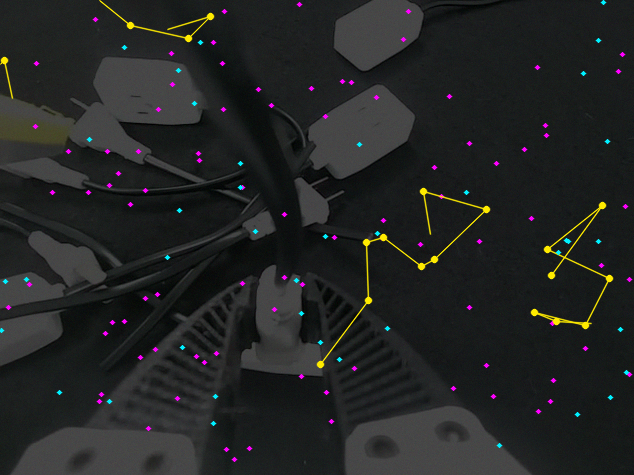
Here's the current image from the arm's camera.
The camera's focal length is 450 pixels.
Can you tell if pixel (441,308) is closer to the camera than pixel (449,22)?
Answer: Yes.
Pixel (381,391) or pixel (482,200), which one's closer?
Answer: Pixel (381,391).
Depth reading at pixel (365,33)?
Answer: 247 mm.
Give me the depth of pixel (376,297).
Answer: 203 mm.
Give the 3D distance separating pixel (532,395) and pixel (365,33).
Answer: 196 mm.
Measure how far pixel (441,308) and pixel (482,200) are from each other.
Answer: 62 mm.
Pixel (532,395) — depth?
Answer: 185 mm.
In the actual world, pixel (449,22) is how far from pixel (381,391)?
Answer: 264 mm.
